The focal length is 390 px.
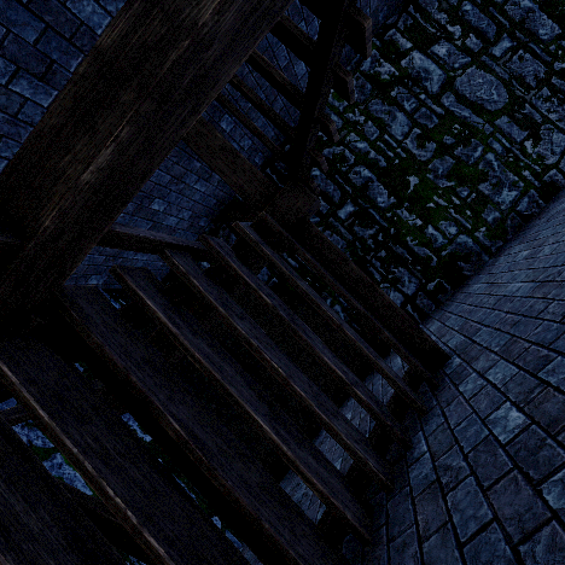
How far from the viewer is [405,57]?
6630 mm

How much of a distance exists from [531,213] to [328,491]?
235 inches

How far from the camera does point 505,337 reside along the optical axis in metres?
2.85

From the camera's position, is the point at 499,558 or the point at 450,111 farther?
the point at 450,111

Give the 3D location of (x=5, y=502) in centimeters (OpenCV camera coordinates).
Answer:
(-104, 84, 146)

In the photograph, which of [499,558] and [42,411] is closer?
[499,558]

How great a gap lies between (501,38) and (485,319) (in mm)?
5236

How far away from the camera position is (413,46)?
660 cm

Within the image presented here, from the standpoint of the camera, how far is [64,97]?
1.62 m

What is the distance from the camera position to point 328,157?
22.7ft

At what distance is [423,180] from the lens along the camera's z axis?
652 cm

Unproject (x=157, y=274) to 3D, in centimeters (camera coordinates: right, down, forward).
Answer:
(-232, -12, 738)

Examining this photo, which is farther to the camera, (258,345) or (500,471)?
(258,345)

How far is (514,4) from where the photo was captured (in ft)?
20.4

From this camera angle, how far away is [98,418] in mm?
1853

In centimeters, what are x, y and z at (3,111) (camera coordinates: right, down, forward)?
(-220, -133, 325)

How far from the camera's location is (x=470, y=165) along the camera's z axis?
635 centimetres

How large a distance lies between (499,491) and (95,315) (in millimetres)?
2130

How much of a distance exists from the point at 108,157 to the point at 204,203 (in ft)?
17.1

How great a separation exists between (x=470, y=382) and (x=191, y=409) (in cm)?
195

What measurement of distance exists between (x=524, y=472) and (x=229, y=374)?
1564 millimetres

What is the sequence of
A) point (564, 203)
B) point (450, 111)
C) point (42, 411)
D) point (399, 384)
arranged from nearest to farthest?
point (42, 411) → point (399, 384) → point (564, 203) → point (450, 111)

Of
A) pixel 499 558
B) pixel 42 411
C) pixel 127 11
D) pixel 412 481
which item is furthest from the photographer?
pixel 412 481
